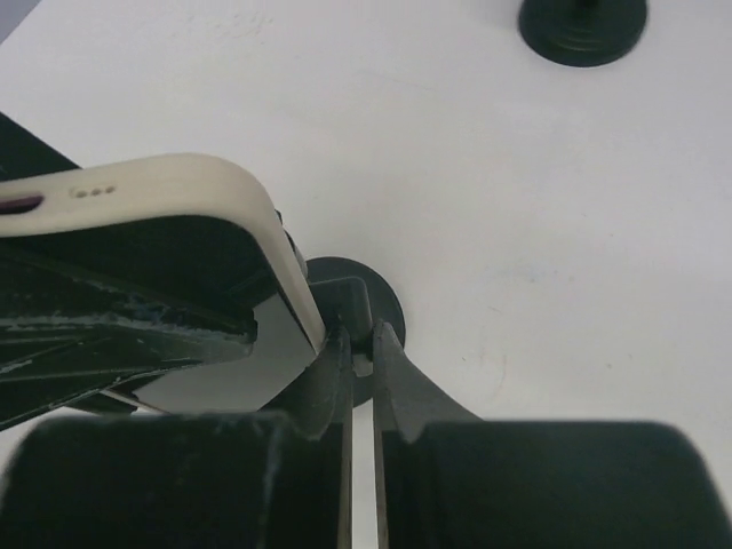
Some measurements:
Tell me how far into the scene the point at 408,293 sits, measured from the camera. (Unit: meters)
Around 0.340 metres.
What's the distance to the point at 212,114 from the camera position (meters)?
It's about 0.423 metres away.
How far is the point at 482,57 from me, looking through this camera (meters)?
The depth is 0.416 metres.
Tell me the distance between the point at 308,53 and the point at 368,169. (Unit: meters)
It's about 0.154 metres.
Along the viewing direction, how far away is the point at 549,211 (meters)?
Roughly 0.353 metres from the viewpoint.
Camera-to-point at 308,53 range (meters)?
0.439 metres.
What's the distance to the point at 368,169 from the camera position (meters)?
Roughly 0.384 metres from the viewpoint.
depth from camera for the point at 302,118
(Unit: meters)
Estimated at 0.411 metres.
